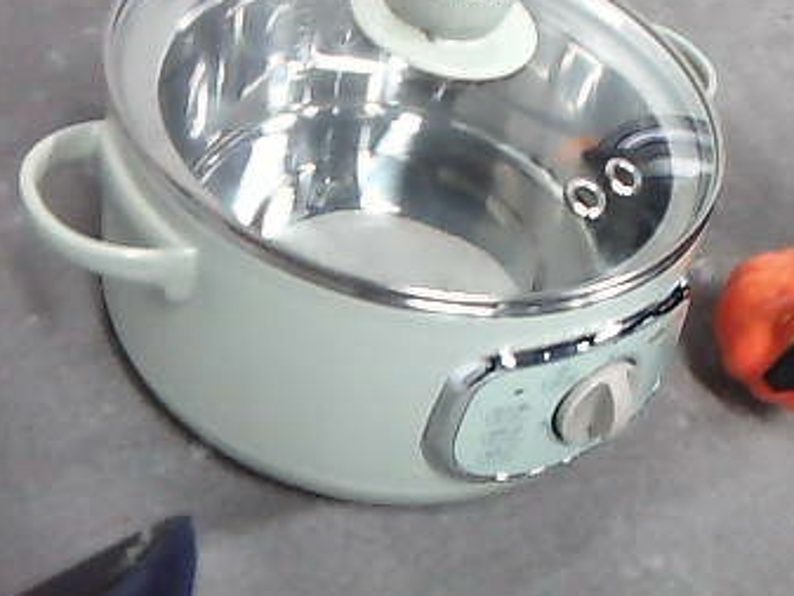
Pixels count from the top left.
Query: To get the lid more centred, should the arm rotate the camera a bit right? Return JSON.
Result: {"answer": "yes"}
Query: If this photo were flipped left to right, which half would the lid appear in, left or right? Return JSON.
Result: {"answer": "left"}
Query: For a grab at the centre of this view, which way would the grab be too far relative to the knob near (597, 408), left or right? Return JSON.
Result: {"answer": "left"}
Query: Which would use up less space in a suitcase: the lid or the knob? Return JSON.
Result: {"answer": "the knob"}
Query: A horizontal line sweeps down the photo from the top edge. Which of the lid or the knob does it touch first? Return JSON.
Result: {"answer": "the lid"}
